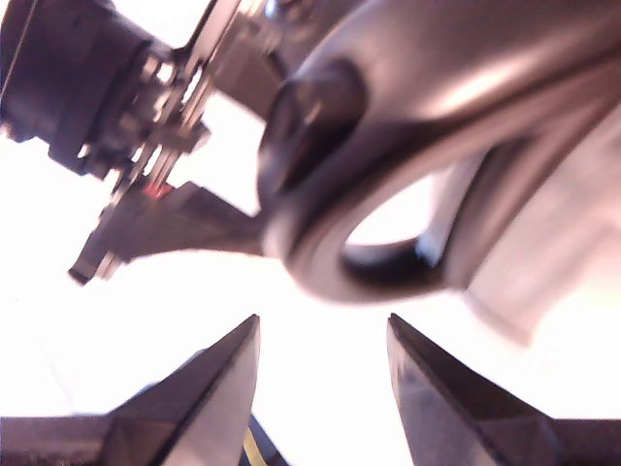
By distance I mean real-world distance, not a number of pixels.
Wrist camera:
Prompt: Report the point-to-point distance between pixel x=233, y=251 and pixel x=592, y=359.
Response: about 204 millimeters

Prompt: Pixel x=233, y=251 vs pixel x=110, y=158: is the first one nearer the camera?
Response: no

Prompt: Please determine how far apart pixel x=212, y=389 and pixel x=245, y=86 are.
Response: about 121 millimeters

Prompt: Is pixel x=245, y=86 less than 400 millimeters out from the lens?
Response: yes

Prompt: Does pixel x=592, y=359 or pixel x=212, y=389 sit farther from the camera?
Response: pixel x=592, y=359

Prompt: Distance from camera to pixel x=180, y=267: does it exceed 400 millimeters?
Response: no

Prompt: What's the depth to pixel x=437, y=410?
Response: about 92 millimeters

